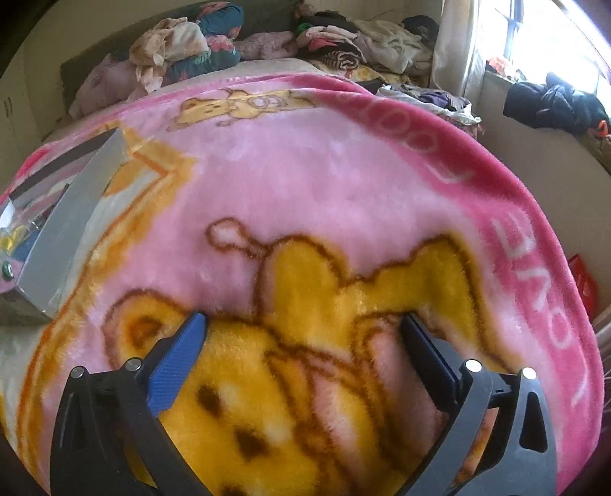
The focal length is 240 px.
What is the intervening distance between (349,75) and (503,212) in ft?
4.34

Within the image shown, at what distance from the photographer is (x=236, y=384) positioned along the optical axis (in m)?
0.07

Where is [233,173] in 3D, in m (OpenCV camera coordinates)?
(-0.049, -0.054, 0.154)

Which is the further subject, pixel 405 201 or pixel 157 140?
pixel 157 140

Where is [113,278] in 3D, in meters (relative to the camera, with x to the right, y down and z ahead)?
(-0.103, 0.015, 0.095)

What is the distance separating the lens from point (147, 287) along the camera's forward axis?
94 millimetres

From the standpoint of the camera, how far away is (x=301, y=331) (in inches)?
3.49

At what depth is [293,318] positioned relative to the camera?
0.09 metres

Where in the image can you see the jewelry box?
(65, 229)

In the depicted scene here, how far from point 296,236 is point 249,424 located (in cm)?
8.8

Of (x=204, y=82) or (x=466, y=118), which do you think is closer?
(x=204, y=82)

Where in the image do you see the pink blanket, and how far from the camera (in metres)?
(324, 172), 0.156 metres

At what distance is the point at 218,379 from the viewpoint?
0.240 ft

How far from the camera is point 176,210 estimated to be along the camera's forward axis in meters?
0.13

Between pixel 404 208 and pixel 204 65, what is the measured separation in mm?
1066

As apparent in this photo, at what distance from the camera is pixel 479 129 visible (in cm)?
81.1

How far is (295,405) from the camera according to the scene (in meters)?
0.07

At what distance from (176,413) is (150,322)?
0.139ft

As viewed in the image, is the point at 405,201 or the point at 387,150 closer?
the point at 405,201
